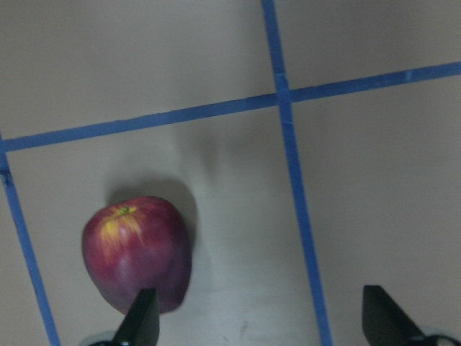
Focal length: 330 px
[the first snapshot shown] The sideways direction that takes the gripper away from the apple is right.
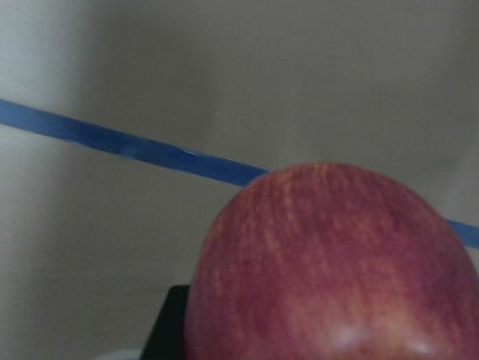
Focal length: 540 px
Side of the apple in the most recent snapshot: right.
